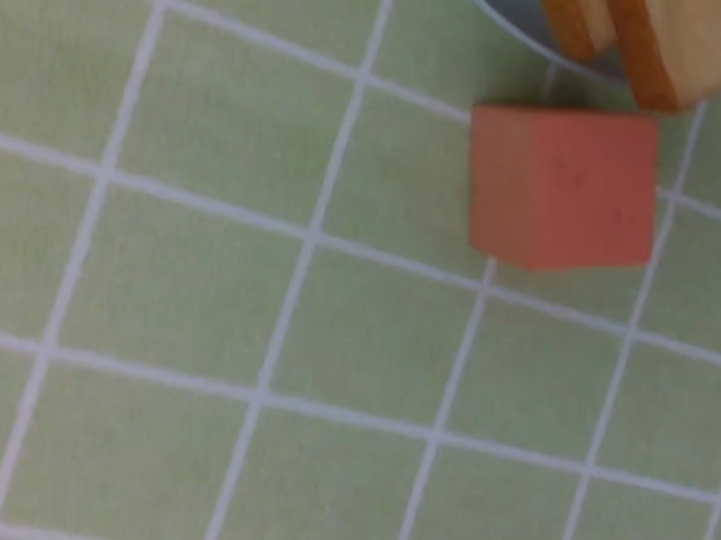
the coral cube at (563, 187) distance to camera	25.3 centimeters
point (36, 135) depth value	24.8 centimeters
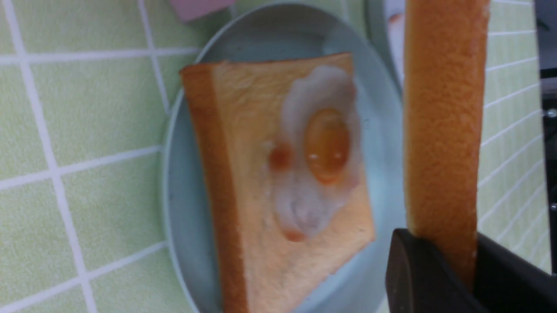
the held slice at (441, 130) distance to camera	9.1 centimeters
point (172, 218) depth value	15.2 centimeters
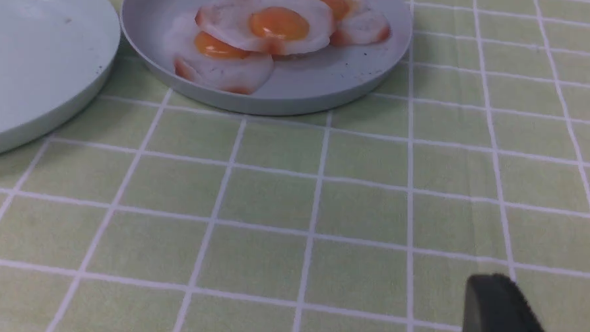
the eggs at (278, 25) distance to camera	37.6 centimeters
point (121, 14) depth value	37.2 centimeters
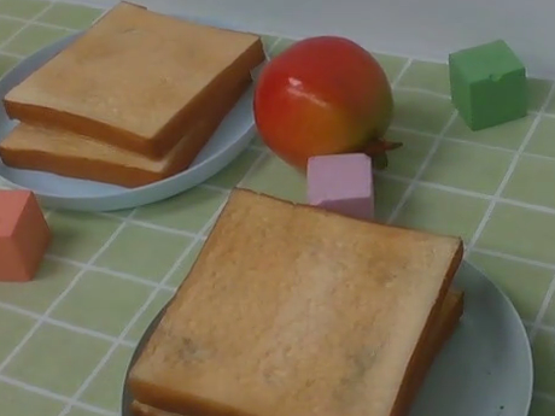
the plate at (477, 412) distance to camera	48.5 centimeters
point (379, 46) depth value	71.6 centimeters
